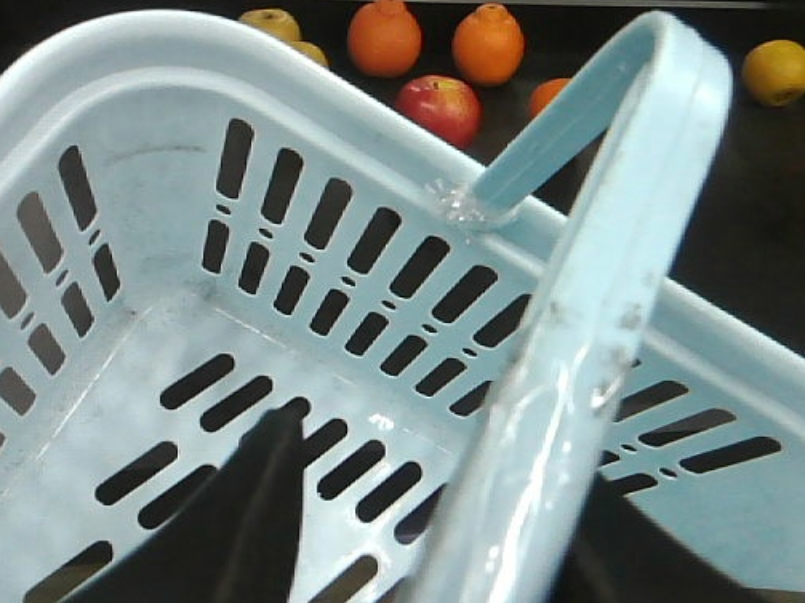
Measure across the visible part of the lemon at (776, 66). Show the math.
True span ≈ 7.9 cm
Edge pixels: (776, 40), (776, 106)
Span in the image = 106 − 40 = 66 px
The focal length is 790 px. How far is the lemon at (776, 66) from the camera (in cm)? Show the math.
Depth = focal length × true span / span in the image = 790 × 7.9 / 66 = 94.6 cm
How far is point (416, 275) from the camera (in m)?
0.27
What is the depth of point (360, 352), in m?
0.32
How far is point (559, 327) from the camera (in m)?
0.09
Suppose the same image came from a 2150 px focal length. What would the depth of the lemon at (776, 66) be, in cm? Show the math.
Depth = focal length × true span / span in the image = 2150 × 7.9 / 66 = 257.3 cm
